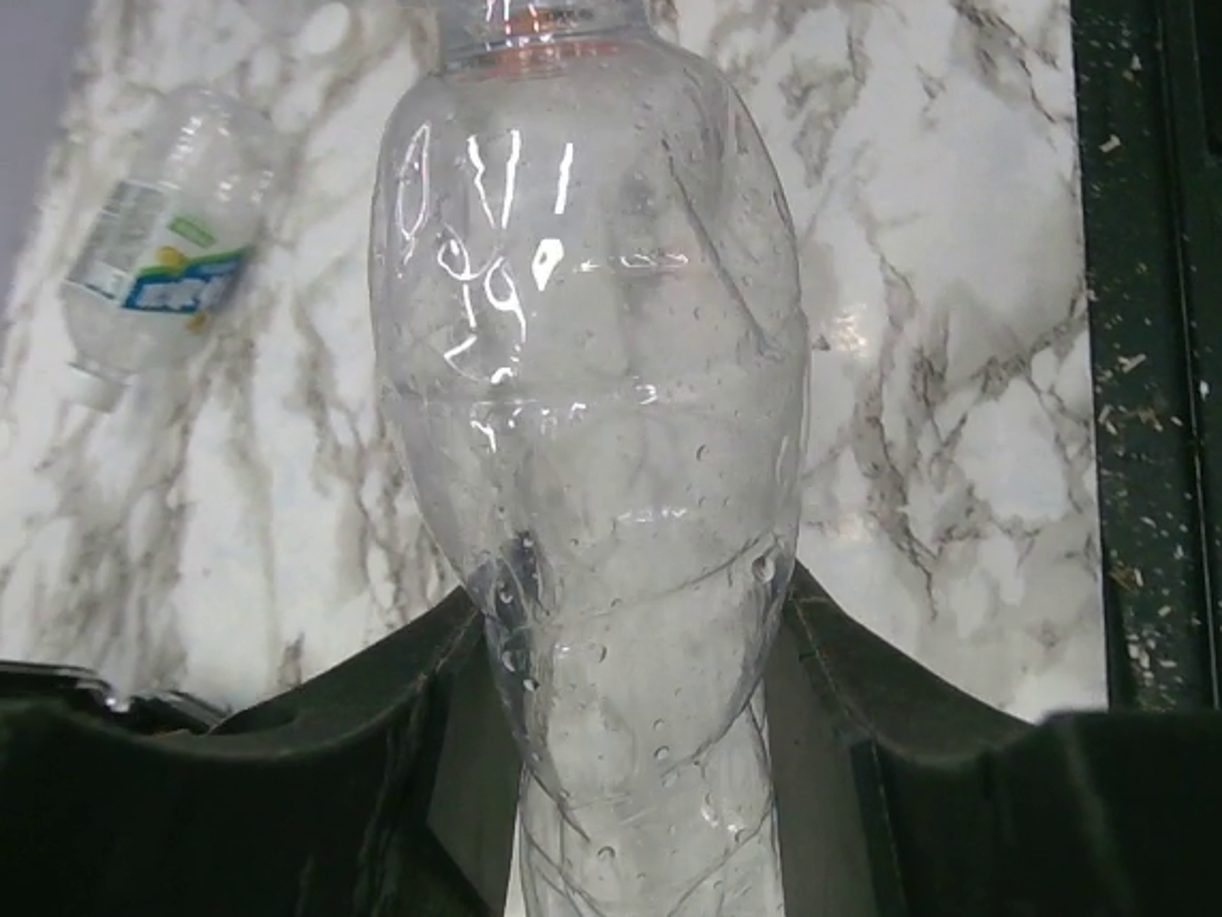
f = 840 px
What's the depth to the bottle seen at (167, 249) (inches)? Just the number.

18.5

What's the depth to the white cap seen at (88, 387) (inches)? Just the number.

18.7

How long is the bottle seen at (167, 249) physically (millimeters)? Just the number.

200

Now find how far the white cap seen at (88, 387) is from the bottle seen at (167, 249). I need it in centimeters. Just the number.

9.3

